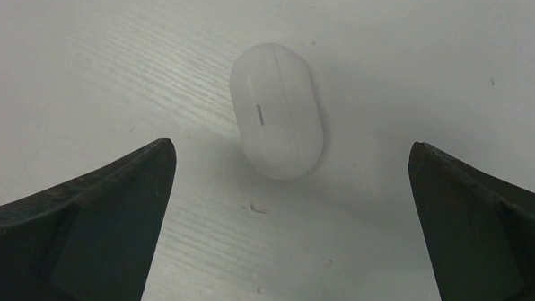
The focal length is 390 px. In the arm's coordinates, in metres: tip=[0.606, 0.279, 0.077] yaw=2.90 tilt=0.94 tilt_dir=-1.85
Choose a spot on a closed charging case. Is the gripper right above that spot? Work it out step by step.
Closed charging case: pixel (276, 110)
Spot straight below the gripper: (288, 145)
Error right in the picture ≈ -0.006 m
Error up in the picture ≈ 0.016 m
Picture right, in the arm's axes = (cos(yaw), sin(yaw)) = (cos(2.90), sin(2.90)) = (-0.971, 0.239)
Picture up, in the arm's axes = (-sin(yaw), cos(yaw)) = (-0.239, -0.971)
Move = error right · picture right + error up · picture up = -0.006 · (-0.971, 0.239) + 0.016 · (-0.239, -0.971) = (0.002, -0.017) m
Target = tip + move = (0.606, 0.279) + (0.002, -0.017) = (0.608, 0.262) m
Length of the move = √(0.002² + (-0.017)²) = 0.017 m
Lined up (within 0.02 m)? 0.017 < 0.02, so yes
